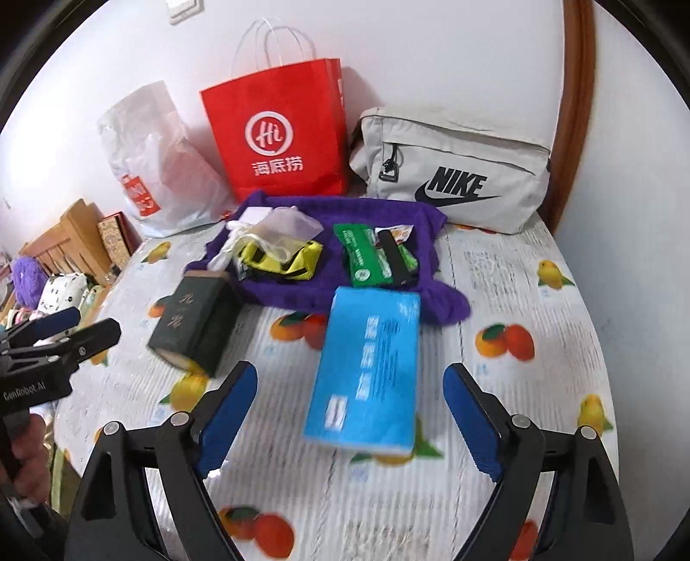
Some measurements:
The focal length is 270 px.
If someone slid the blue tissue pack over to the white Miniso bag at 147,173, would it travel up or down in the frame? Up
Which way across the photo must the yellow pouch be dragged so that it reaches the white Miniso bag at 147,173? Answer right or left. Left
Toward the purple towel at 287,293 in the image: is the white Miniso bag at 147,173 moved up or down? Down
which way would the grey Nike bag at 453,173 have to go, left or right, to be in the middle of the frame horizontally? Left
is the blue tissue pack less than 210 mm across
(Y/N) Y
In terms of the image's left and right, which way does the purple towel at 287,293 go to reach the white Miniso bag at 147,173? Left
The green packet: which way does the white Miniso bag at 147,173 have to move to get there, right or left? Right
